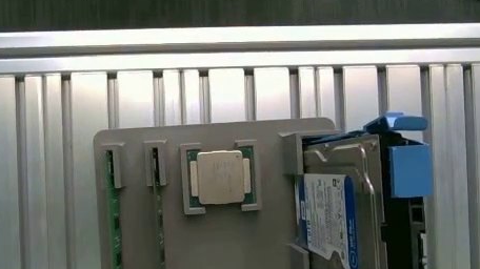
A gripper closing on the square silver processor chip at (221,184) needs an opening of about 39 millimeters.
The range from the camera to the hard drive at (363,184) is 226 millimeters.
